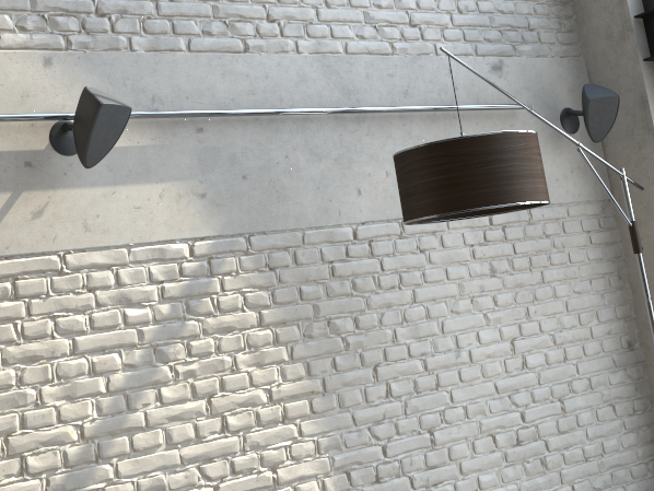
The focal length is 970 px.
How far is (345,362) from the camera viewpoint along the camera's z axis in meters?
4.26

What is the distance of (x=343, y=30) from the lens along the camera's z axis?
14.6ft

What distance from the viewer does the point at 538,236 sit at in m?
5.00

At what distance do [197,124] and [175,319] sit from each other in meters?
0.81

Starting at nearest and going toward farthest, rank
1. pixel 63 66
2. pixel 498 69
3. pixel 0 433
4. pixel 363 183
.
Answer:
pixel 0 433 < pixel 63 66 < pixel 363 183 < pixel 498 69

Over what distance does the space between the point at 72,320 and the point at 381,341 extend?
142cm

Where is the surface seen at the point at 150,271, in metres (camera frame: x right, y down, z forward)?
(-0.69, 0.10, 3.79)

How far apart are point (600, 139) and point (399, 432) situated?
1880 millimetres

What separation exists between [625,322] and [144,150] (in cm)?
281

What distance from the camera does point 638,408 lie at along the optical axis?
5.23 metres

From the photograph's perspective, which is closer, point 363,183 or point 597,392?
point 363,183

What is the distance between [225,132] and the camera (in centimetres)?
405

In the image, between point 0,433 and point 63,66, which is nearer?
point 0,433

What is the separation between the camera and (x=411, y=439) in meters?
4.41

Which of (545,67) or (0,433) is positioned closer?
(0,433)

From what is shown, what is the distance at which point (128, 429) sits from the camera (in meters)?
3.68

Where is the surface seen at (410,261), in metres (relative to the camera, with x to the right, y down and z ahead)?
(0.38, 0.07, 4.52)

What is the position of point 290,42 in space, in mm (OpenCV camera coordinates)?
(-162, -913, 4292)

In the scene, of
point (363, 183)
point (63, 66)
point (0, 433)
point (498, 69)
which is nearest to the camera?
point (0, 433)

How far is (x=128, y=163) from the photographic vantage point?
149 inches

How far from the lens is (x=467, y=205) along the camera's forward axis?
11.6 feet

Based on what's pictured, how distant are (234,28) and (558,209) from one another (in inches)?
78.8

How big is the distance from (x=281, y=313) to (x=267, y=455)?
1.84 ft
